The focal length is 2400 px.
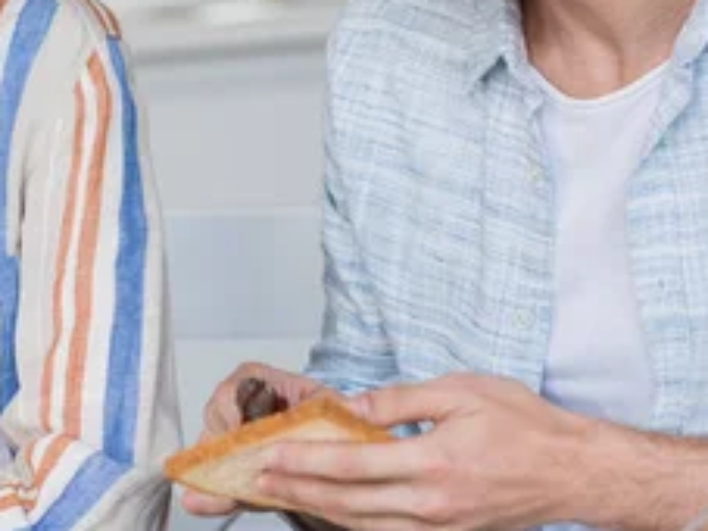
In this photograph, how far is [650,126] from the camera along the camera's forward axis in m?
1.91

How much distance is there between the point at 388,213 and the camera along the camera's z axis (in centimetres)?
207

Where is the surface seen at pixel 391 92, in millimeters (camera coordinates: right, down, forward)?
(32, -149, 2079)

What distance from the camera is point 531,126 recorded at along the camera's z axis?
1.97m

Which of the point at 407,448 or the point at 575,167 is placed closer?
the point at 407,448

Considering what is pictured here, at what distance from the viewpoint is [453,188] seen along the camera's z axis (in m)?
2.02

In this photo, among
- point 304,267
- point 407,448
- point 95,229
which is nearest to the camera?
point 407,448

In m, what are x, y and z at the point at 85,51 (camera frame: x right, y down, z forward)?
(-0.22, -0.17, 1.95)

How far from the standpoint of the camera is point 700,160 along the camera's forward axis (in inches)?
74.7

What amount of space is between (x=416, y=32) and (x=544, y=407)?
0.62 meters

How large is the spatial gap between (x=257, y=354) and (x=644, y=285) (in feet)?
5.11

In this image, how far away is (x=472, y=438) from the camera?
1509 millimetres

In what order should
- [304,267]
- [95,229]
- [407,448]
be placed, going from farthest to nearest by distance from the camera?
[304,267], [95,229], [407,448]

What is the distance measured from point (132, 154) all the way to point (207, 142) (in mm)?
1850

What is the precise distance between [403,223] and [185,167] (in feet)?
5.78

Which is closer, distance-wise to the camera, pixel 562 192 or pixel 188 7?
pixel 562 192

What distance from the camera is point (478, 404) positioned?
1.52 metres

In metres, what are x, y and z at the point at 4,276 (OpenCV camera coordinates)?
(-0.28, 0.01, 1.93)

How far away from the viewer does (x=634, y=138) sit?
6.44 feet

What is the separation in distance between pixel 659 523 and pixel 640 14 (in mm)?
531

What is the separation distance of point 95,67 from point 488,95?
329mm

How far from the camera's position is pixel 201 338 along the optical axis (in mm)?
3436
